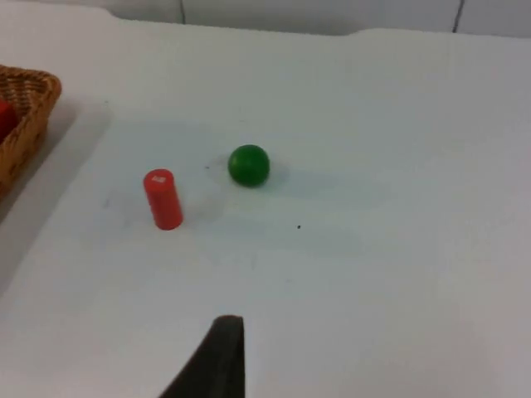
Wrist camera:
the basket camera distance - 59 centimeters
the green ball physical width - 4 centimeters
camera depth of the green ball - 51 centimeters
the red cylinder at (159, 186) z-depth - 46 centimeters
